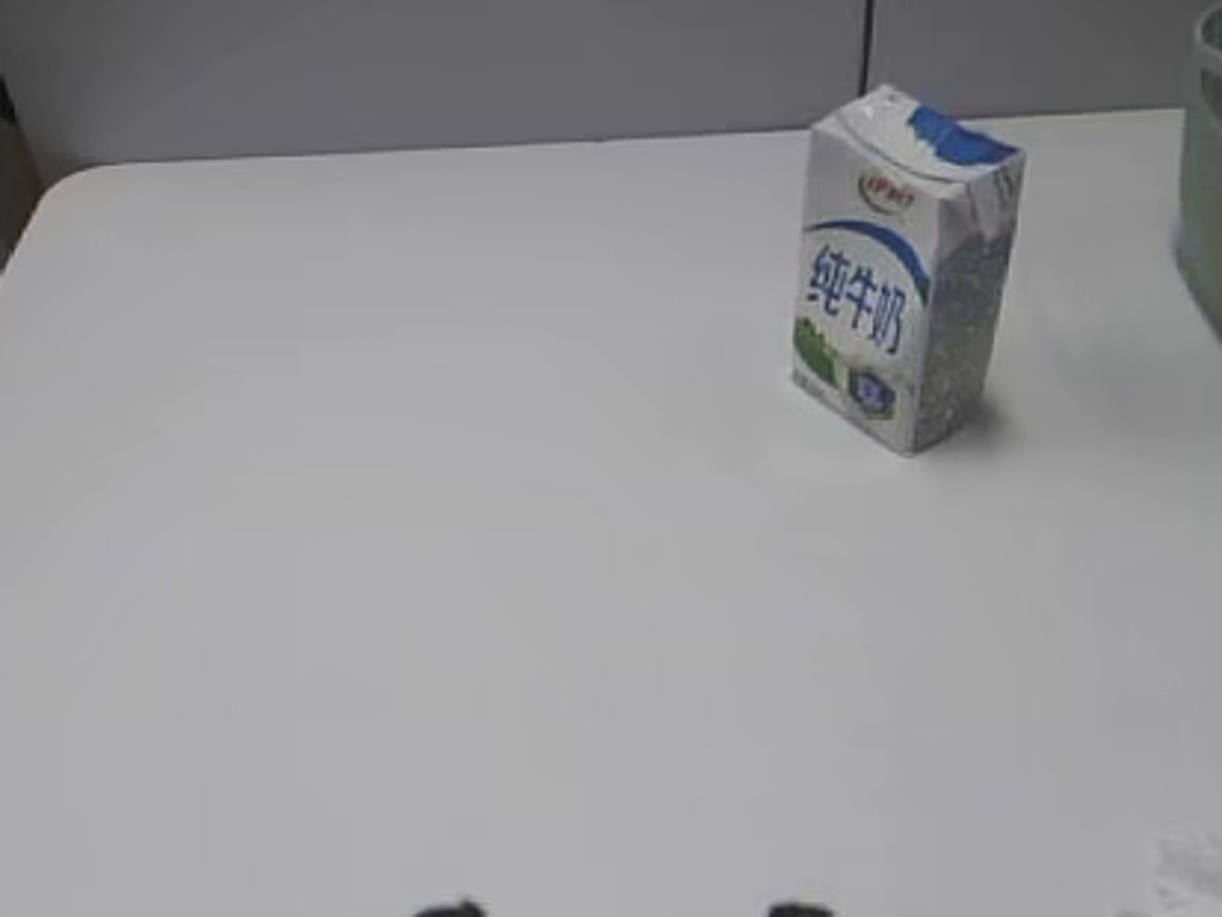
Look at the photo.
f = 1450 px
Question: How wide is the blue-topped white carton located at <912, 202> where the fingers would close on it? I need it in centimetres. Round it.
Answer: ~7 cm

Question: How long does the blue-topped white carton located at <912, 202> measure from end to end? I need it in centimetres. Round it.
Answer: ~11 cm

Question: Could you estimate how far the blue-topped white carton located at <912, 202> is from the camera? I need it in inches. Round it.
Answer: ~18 in

